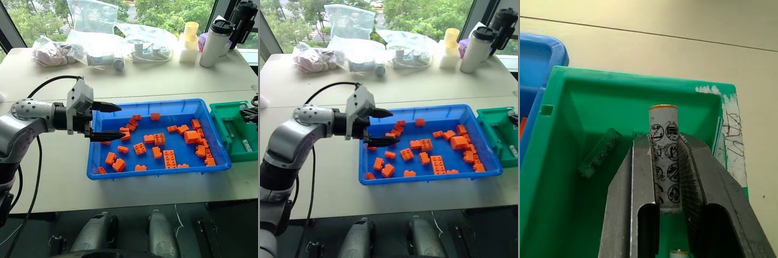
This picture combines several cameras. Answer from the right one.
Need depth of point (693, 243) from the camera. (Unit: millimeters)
66

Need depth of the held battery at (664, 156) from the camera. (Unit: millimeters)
90

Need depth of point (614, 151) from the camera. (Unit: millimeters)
186

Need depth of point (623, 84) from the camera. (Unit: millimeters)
131

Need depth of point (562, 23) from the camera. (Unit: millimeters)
260

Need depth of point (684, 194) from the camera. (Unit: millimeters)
77

